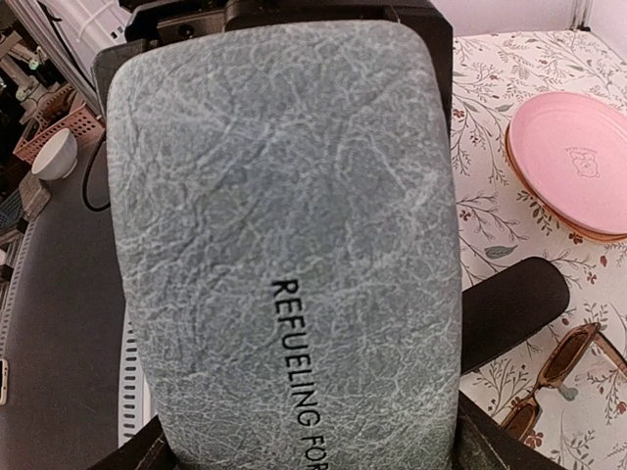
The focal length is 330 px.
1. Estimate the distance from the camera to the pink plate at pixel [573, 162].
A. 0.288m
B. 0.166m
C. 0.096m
A
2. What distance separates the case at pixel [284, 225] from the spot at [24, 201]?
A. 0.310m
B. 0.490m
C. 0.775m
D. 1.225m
C
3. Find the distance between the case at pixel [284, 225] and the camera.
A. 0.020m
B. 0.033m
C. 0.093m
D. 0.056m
D
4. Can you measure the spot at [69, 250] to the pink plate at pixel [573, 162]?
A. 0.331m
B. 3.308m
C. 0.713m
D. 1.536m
C
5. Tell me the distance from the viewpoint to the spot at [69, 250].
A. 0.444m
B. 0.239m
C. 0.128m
A
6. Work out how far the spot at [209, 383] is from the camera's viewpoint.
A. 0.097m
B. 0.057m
B
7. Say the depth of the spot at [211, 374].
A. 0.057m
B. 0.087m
A
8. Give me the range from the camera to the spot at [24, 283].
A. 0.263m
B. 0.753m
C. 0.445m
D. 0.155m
C
